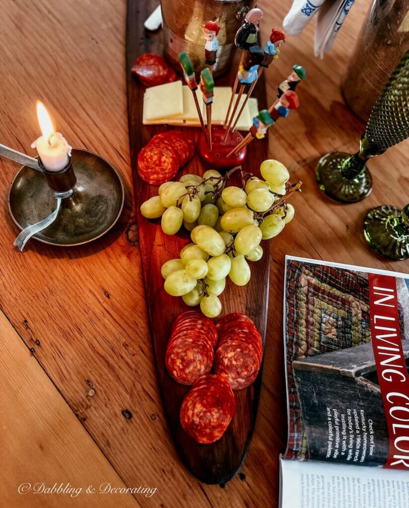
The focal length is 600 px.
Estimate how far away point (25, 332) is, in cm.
58.9
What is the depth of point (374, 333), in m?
0.623
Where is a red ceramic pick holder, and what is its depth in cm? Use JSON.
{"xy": [221, 149], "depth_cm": 64.8}
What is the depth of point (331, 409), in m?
0.575
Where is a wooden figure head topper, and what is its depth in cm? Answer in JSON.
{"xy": [211, 42], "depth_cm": 54.4}
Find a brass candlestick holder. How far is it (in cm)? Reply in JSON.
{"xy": [65, 199], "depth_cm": 61.2}
